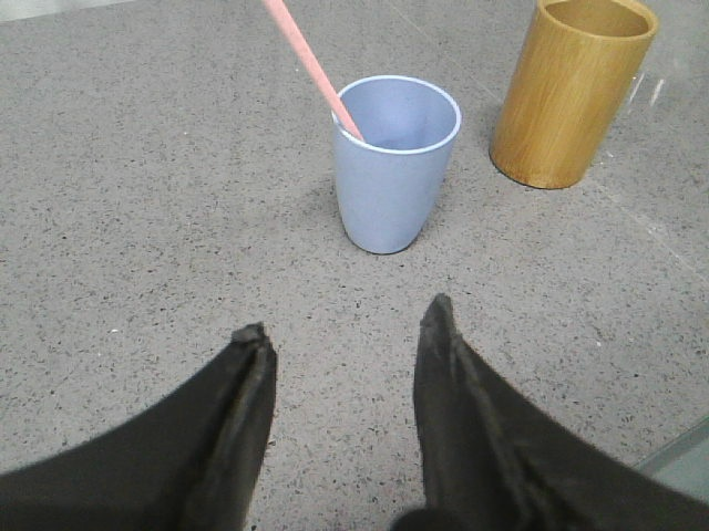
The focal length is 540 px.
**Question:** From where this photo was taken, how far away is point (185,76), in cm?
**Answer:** Looks like 53 centimeters.

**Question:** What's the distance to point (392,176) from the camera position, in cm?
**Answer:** Estimated at 32 centimeters.

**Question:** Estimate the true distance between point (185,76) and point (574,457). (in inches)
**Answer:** About 21 inches, straight-line.

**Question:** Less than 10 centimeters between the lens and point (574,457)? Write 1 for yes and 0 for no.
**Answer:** 1

